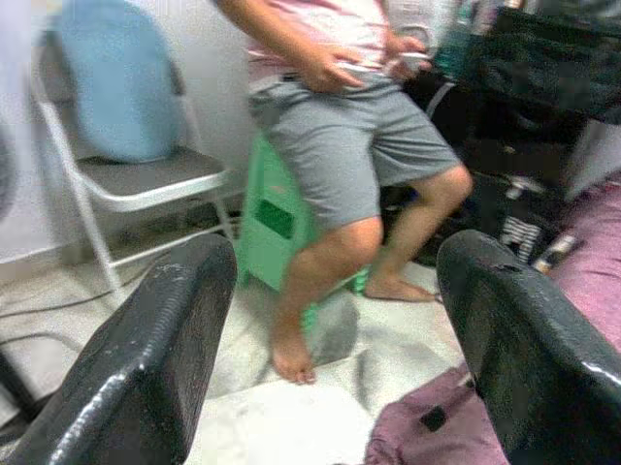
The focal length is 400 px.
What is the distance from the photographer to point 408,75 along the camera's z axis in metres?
1.011

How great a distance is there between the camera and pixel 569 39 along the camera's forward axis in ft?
3.321

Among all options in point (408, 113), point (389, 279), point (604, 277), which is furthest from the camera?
point (389, 279)

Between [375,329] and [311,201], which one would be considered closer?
[311,201]

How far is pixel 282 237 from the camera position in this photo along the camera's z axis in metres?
1.084

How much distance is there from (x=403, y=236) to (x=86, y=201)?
877 mm

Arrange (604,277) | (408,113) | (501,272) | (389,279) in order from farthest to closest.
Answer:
(389,279) → (408,113) → (604,277) → (501,272)

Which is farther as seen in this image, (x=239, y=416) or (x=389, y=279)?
(x=389, y=279)

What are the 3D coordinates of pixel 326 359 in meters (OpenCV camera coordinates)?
(0.037, 0.352, 1.085)

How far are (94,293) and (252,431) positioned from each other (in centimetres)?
64.5

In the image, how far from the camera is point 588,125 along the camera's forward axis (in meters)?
1.062

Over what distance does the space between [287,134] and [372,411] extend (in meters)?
0.695

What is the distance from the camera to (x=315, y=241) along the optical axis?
88.4 cm

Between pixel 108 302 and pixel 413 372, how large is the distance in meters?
0.895

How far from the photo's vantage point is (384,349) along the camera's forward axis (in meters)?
1.141

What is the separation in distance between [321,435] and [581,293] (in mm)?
637

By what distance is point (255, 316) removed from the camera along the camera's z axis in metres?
1.185

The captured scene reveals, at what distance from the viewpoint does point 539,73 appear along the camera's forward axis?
1.082 meters

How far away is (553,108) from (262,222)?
87.3 cm

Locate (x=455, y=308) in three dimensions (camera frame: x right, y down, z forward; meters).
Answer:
(0.034, 0.018, 0.093)

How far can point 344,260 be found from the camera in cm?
83.2

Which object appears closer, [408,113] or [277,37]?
[277,37]

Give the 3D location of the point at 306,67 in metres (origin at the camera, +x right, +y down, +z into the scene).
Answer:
(-0.014, -0.346, 0.824)
